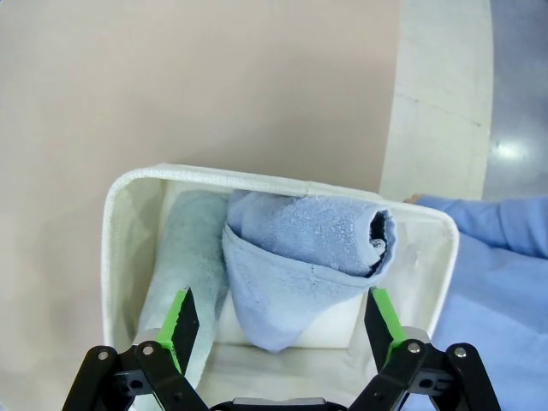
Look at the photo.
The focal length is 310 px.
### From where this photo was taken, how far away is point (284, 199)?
8.5 inches.

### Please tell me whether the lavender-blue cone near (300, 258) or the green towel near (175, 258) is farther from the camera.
The green towel.

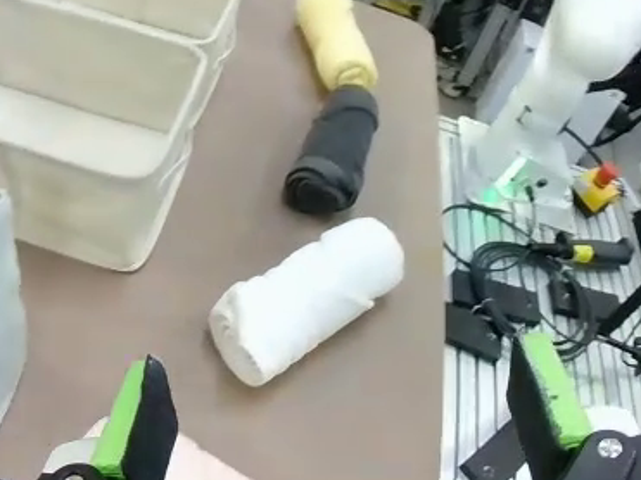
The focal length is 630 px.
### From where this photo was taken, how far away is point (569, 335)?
37.2 inches.

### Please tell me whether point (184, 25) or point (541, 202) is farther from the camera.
Point (541, 202).

